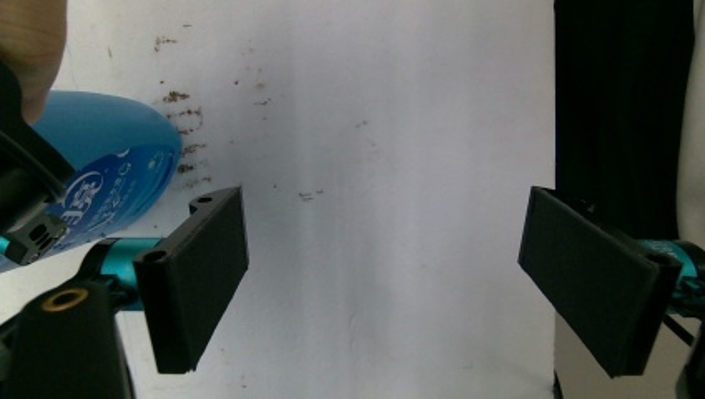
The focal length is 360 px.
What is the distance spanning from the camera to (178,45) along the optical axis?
222 millimetres

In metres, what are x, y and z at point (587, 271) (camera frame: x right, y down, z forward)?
(0.054, 0.017, 0.082)

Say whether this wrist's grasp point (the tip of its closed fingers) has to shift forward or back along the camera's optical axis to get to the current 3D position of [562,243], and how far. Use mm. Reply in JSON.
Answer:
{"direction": "back", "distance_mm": 22}

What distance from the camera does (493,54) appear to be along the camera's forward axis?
0.729 ft

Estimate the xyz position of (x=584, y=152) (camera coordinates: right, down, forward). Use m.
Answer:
(0.217, -0.045, 0.336)

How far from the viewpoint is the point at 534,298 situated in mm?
246

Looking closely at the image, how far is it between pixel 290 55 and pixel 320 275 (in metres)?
0.14

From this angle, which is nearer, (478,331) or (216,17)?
(216,17)

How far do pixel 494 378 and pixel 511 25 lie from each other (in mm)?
236

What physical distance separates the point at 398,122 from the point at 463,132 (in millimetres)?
42

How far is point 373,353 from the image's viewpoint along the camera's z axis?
0.829 feet

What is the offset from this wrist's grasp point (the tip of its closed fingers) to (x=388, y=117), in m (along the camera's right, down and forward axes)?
(0.013, -0.059, 0.115)

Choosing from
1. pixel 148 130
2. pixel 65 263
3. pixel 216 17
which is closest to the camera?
pixel 148 130

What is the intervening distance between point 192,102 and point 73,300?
7.51 inches

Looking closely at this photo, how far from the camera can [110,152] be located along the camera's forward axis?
0.17 meters

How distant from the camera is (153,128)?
0.655ft

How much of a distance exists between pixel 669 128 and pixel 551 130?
163mm

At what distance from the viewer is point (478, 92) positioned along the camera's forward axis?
8.89 inches

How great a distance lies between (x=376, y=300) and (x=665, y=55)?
1.035 feet

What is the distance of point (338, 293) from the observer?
0.808 feet

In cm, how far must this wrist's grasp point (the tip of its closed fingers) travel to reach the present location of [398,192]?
12.4

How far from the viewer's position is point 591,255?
0.08 meters

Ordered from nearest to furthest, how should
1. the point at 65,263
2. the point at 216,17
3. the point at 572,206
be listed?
the point at 572,206
the point at 216,17
the point at 65,263

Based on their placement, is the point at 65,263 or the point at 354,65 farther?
the point at 65,263

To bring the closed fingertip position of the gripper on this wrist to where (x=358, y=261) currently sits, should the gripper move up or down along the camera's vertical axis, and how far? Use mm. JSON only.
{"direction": "down", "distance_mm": 34}

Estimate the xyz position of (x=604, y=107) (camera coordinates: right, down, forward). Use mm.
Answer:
(228, -84, 325)
